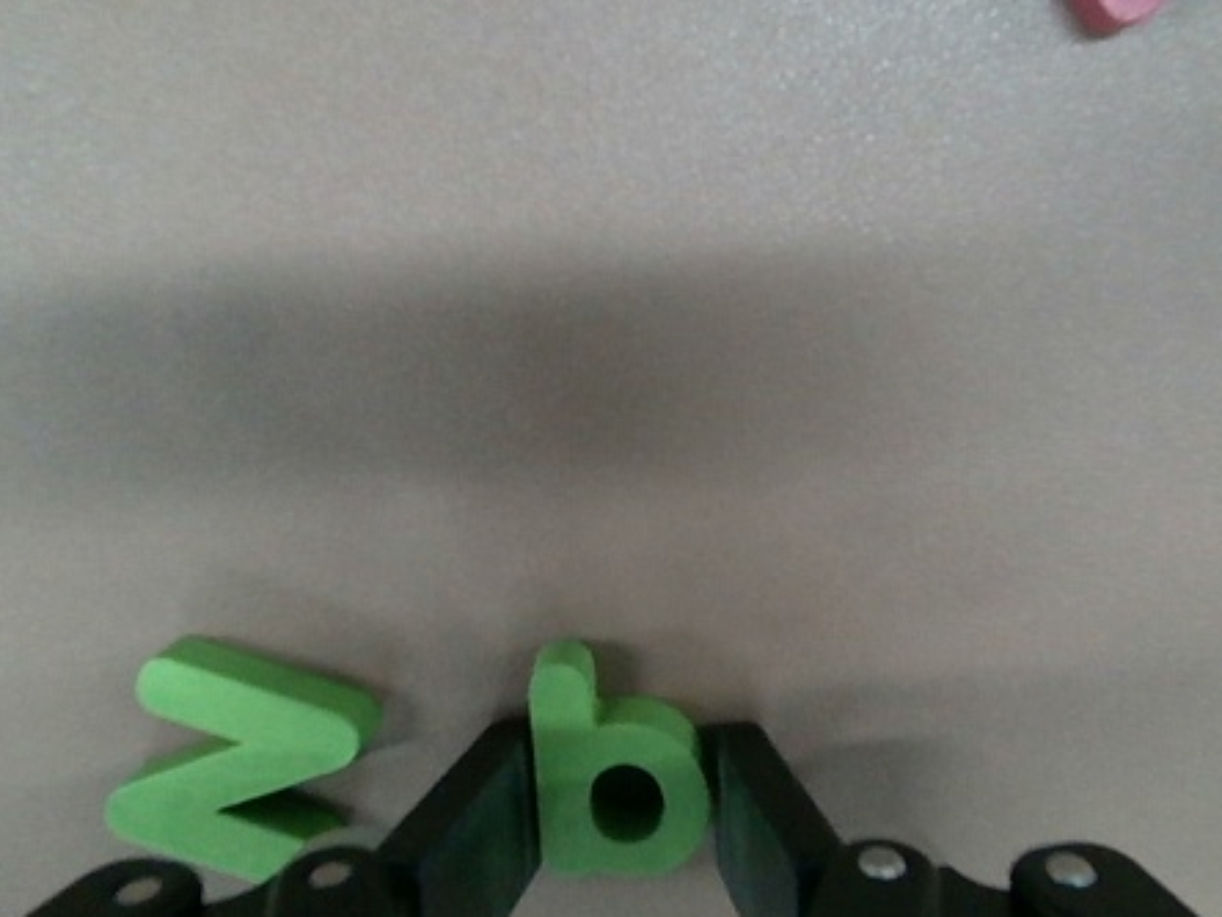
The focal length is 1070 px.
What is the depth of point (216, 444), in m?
0.145
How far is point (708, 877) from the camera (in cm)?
11.4
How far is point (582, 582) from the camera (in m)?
0.147
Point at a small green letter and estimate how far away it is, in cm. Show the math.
Location: (620, 775)
Endpoints: (534, 765), (698, 750)
Apparent size = sqrt((698 - 534)^2 + (765 - 750)^2) = 165 px
Real size: about 2.2 cm
Distance from the camera = focal length * real size / apparent size = 1070 * 2.2 / 165 = 14.3 cm
